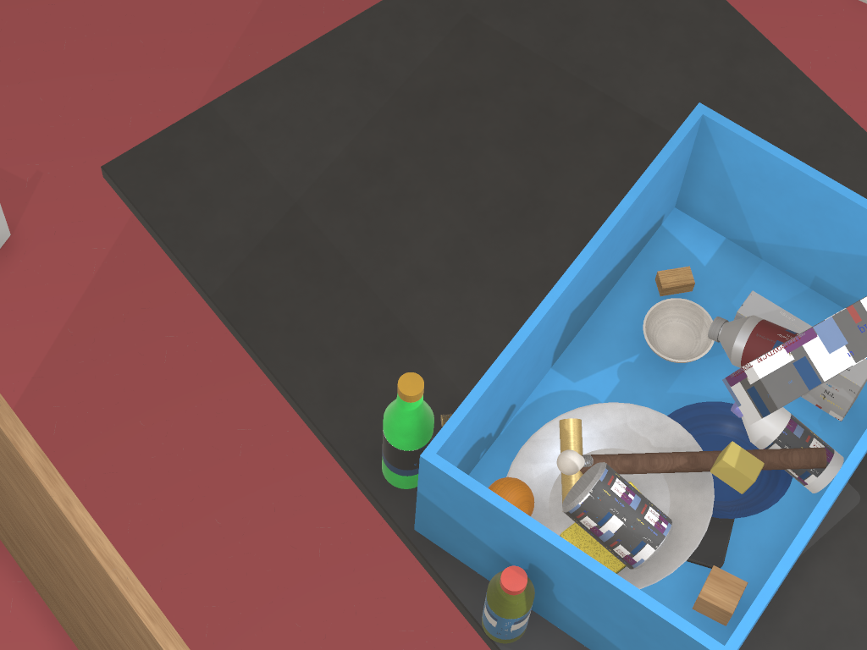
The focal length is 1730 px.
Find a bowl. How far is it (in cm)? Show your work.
Position in the image: (678, 330)
Opposite edges: (643, 333), (709, 328)
Size in the image = √((709 − 643)² + (333 − 328)²) = 66 px
Physical size ≈ 8.7 cm
Distance from the camera = focal length × physical size / size in the image = 1730 × 8.7 / 66 = 228.0 cm
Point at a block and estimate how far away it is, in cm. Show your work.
Position in the image: (737, 467)
Opposite edges: (719, 455), (755, 480)
Size in the image = √((755 − 719)² + (480 − 455)²) = 44 px
Physical size ≈ 5.2 cm
Distance from the camera = focal length × physical size / size in the image = 1730 × 5.2 / 44 = 204.5 cm
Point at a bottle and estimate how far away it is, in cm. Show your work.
Position in the image: (508, 605)
Opposite edges: (485, 598), (530, 610)
Size in the image = √((530 − 485)² + (610 − 598)²) = 47 px
Physical size ≈ 5.2 cm
Distance from the camera = focal length × physical size / size in the image = 1730 × 5.2 / 47 = 191.4 cm
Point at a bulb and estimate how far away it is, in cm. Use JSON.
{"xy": [572, 462], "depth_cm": 202.8}
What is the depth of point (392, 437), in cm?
202.3
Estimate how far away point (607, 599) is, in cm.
190.1
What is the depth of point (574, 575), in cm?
190.7
